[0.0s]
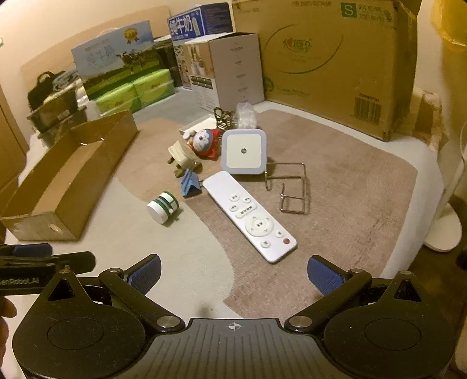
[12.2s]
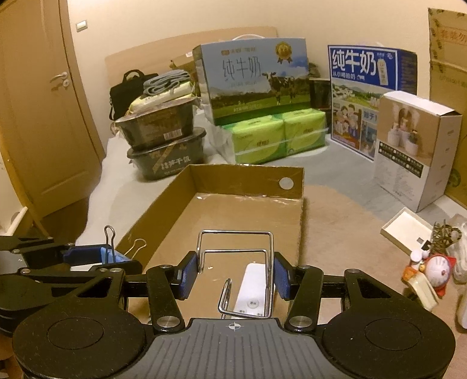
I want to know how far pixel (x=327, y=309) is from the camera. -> 20.6 cm
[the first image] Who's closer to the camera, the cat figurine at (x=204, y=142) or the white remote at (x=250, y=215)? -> the white remote
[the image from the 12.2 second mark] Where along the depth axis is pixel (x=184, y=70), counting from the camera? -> 108.4 cm
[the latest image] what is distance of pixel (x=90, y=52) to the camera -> 110.6 cm
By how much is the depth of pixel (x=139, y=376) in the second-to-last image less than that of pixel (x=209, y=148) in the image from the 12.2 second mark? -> 60.8 cm
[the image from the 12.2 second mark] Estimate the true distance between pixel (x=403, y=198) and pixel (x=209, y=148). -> 51.0 cm
